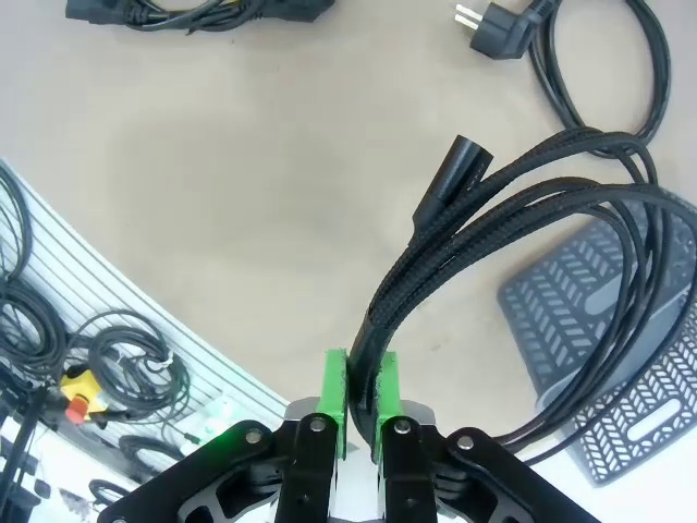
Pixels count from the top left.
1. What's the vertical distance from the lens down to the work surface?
The camera is at 27.5 cm.
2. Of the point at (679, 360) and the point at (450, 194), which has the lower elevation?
The point at (679, 360) is lower.
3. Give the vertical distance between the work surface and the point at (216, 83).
Its height is 0.0 cm.
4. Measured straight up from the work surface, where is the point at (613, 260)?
Its height is 5.6 cm.
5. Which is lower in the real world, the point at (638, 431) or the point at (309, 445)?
The point at (638, 431) is lower.
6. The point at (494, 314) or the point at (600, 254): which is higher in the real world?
The point at (600, 254) is higher.
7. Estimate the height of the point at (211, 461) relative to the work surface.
Its height is 22.7 cm.
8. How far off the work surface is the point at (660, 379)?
Its height is 3.6 cm.
